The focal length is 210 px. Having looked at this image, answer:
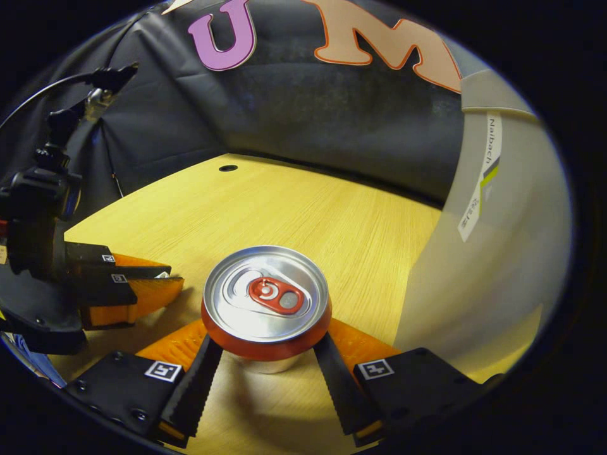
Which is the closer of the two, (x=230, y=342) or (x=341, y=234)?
(x=230, y=342)

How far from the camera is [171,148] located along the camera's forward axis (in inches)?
19.66

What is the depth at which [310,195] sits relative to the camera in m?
0.398

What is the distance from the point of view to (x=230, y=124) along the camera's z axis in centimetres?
46.4

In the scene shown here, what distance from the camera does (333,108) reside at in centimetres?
36.1

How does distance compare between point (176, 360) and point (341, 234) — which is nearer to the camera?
point (176, 360)

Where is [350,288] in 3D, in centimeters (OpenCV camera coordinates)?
(5.8, 8.0, 22.6)

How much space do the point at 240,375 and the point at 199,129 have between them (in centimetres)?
67.2

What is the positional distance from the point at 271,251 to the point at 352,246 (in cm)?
20.6

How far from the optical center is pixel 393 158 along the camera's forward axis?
400mm

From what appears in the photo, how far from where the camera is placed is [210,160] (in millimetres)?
553

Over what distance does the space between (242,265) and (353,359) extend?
8.0 centimetres

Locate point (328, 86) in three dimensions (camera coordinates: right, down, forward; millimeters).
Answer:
(69, -329, 321)

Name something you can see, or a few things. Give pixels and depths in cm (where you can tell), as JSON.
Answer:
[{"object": "red pop can", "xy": [265, 303], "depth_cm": 8.3}, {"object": "cable", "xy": [45, 90]}]

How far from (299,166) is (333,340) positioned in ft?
1.643

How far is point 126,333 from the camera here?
0.126 meters

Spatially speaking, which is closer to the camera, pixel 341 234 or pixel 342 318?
pixel 342 318

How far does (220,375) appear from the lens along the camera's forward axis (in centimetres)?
12.3
